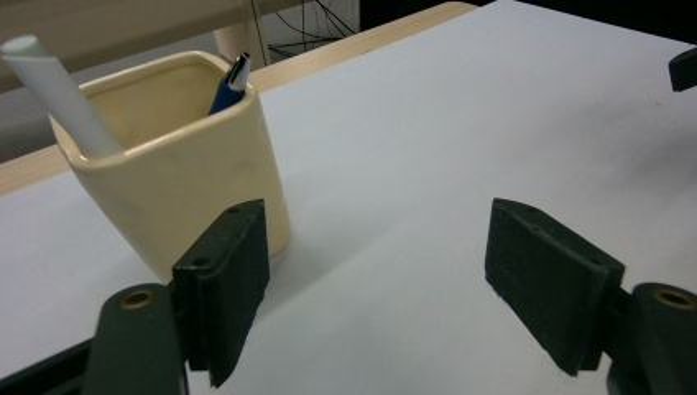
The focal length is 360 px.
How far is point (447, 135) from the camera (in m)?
0.318
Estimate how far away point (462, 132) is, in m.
0.321
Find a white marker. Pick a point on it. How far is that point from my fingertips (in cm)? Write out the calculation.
Where the fingertips would meet: pixel (378, 221), depth ~ 11.4 cm
White marker: pixel (51, 94), depth ~ 11.6 cm
Ahead = object depth - fingertip depth = 11.6 - 11.4 = 0.2 cm
Right of the fingertips ~ -10.6 cm
Down from the fingertips ~ -4.1 cm
Straight-line distance = sqrt(ahead**2 + right**2 + down**2) = sqrt(0.2**2 + (-10.6)**2 + (-4.1)**2) = 11.4 cm
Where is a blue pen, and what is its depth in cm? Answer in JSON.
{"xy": [230, 81], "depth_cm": 15.5}
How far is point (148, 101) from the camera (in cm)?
20.3
